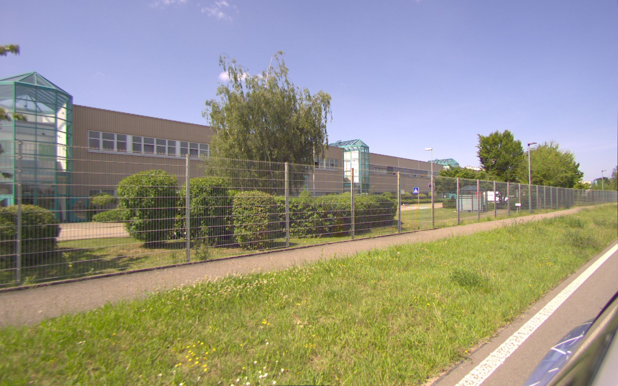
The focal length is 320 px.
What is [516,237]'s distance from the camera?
9.52 meters

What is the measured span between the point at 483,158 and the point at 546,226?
125 ft

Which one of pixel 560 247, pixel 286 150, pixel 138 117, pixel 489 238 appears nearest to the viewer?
pixel 560 247

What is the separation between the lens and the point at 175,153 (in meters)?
35.8

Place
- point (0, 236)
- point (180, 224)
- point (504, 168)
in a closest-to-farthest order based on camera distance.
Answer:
point (0, 236) < point (180, 224) < point (504, 168)

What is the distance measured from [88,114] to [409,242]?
32579 mm

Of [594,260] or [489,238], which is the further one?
[489,238]

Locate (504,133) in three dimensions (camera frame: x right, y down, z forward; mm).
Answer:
(28011, -7517, 44808)

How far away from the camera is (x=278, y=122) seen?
739 inches

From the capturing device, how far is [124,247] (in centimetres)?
814

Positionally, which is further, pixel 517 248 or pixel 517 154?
pixel 517 154

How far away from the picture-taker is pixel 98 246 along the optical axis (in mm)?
8547

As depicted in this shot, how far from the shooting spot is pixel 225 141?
2028 cm

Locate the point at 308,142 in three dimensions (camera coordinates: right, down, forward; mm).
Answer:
(265, -2933, 20796)

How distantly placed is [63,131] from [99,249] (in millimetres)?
24587

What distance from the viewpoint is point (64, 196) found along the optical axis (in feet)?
95.5

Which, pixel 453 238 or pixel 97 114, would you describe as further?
pixel 97 114

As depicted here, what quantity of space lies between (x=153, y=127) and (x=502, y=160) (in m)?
43.2

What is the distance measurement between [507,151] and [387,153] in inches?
1063

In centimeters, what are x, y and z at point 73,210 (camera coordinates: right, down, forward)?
(-2107, 185, 2905)

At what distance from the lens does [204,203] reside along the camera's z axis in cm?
856

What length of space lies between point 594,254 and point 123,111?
36.3m

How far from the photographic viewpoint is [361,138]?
57.7 meters
